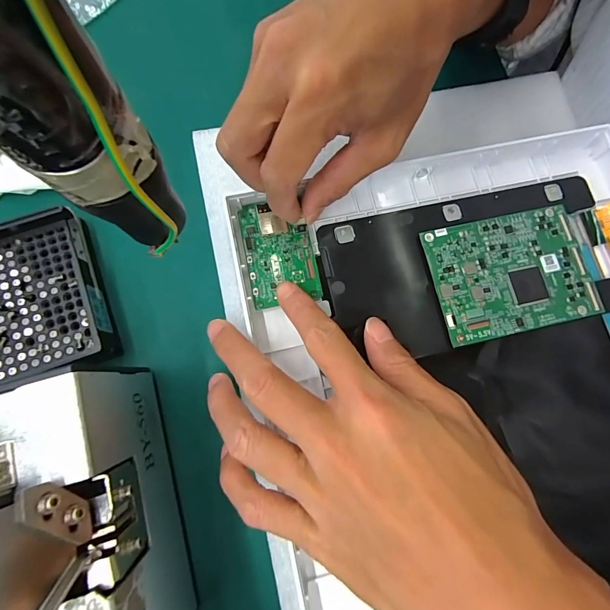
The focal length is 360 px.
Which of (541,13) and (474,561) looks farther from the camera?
(541,13)

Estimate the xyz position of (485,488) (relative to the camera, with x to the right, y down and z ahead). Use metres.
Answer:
(0.066, 0.067, 0.133)

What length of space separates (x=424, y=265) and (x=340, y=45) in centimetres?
12.4

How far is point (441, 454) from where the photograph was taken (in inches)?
5.40

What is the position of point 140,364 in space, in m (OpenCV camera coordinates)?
(-0.097, 0.034, 0.218)

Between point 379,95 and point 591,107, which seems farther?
point 591,107

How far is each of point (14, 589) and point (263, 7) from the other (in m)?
0.622

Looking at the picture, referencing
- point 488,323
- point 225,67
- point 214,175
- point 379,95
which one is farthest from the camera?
point 225,67

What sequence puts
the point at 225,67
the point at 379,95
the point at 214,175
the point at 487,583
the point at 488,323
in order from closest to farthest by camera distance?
the point at 487,583
the point at 379,95
the point at 488,323
the point at 214,175
the point at 225,67

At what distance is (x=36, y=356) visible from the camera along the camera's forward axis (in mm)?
201

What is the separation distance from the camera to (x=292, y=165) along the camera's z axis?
15.7cm

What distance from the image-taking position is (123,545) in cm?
14.2

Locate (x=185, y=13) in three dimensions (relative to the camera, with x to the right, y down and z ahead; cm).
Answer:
(-16.0, -39.3, 47.6)

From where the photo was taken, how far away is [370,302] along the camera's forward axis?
0.210 metres

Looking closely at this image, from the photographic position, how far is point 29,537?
0.118 m

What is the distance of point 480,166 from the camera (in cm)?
23.2

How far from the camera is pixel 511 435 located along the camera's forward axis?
0.422 metres

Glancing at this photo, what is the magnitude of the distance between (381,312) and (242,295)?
0.080 meters

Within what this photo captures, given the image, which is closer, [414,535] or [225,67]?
[414,535]

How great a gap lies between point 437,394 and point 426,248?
9.0cm

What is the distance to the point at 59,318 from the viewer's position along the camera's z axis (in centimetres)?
20.6

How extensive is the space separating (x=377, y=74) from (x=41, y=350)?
21.7 centimetres

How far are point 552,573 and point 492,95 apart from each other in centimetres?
27.7
